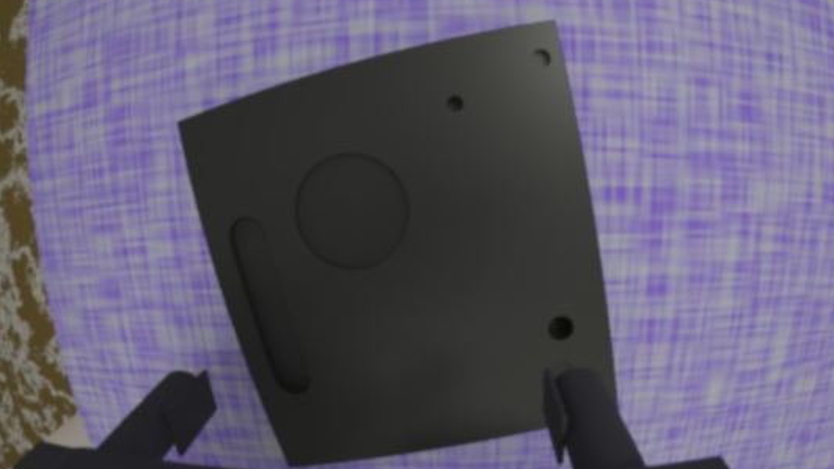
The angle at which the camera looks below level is 79°.
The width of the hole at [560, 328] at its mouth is 1cm.
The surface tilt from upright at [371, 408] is 90°.
